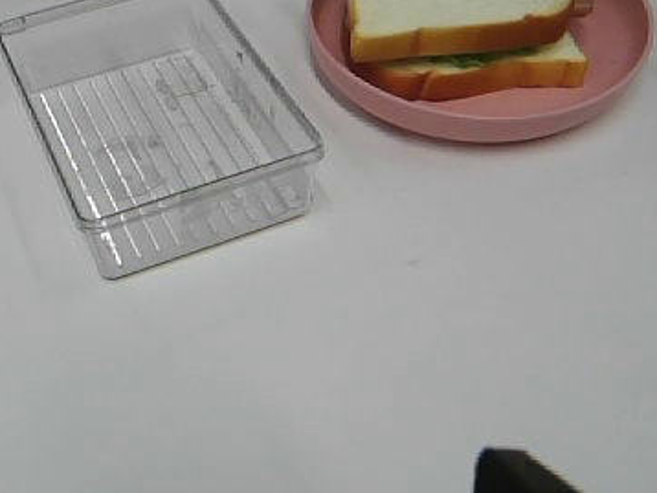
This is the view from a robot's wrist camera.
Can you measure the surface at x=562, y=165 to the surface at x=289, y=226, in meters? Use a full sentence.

From the surface at x=562, y=165 to the surface at x=289, y=226 it is 0.162 meters.

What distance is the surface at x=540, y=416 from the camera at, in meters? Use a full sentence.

Seen from the camera, the surface at x=540, y=416 lies at a depth of 0.420 meters.

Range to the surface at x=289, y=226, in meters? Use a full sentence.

The camera's distance to the surface at x=289, y=226 comes out to 0.497 meters.

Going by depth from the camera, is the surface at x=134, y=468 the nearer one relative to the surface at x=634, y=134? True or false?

True.

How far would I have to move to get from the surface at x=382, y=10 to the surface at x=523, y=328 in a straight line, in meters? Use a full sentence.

As the crow flies, the surface at x=382, y=10 to the surface at x=523, y=328 is 0.210 meters.

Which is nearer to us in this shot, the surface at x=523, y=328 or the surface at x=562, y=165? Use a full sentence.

Of the two, the surface at x=523, y=328 and the surface at x=562, y=165, the one nearest the camera is the surface at x=523, y=328.

